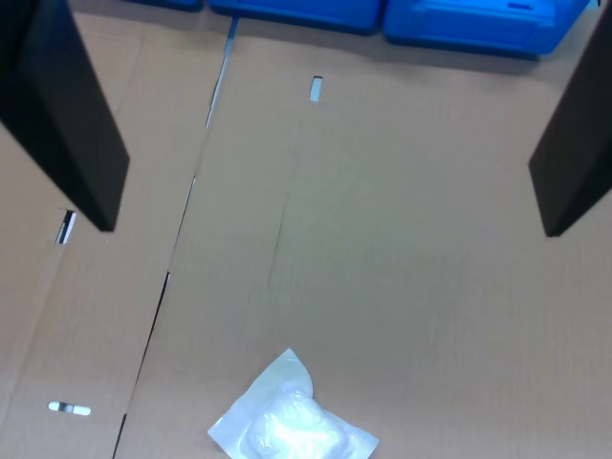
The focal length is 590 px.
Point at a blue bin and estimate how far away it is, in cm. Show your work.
Position in the image: (521, 26)
Edges: (383, 27), (570, 27)
Apparent span = 570 - 383 = 187 px
True span: about 15.1 cm
Distance from the camera = focal length * true span / apparent span = 590 * 15.1 / 187 = 47.6 cm
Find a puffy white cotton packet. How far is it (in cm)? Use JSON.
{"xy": [277, 421], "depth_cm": 35.1}
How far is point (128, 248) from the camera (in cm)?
43.2
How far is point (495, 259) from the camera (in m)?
0.442
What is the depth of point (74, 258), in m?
0.426
